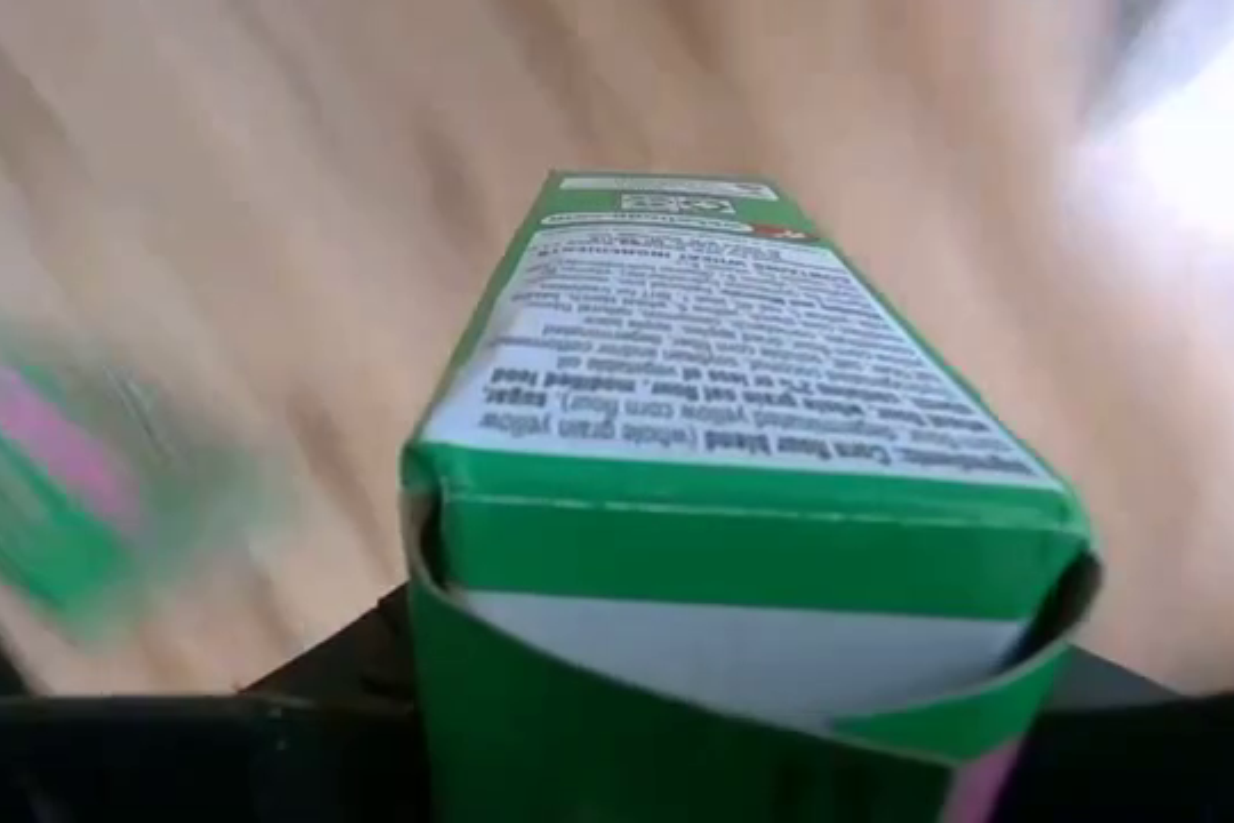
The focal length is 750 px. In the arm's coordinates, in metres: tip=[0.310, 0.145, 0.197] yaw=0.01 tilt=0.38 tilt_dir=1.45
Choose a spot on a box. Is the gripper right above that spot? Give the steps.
Box: pixel (677, 355)
Going straight down, the gripper lands at: (664, 539)
Gap right in the picture ≈ -0.006 m
Gap up in the picture ≈ 0.023 m
Picture right, in the arm's axes = (cos(yaw), sin(yaw)) = (cos(0.01), sin(0.01)) = (1.000, 0.010)
Picture up, in the arm's axes = (-sin(yaw), cos(yaw)) = (-0.010, 1.000)
Move = gap right × picture right + gap up × picture up = -0.006 × (1.000, 0.010) + 0.023 × (-0.010, 1.000) = (-0.006, 0.023) m
New position = tip + move = (0.310, 0.145) + (-0.006, 0.023) = (0.304, 0.168) m
Distance to move = √((-0.006)² + 0.023²) = 0.024 m
Lined up (within 0.02 m)? 0.024 ≥ 0.02, so no
